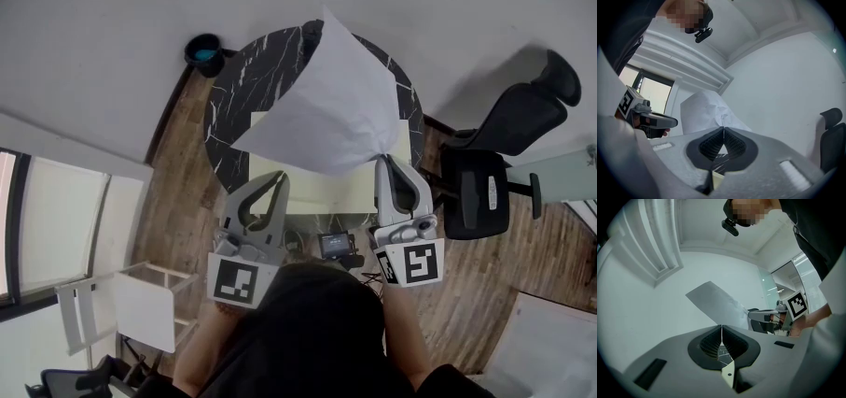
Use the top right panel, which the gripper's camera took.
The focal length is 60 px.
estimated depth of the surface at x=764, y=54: 32.5 in
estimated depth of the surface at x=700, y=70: 45.4 in
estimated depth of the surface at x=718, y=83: 60.7 in
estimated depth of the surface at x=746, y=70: 42.8 in
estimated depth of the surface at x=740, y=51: 57.9 in
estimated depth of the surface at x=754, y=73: 36.3 in
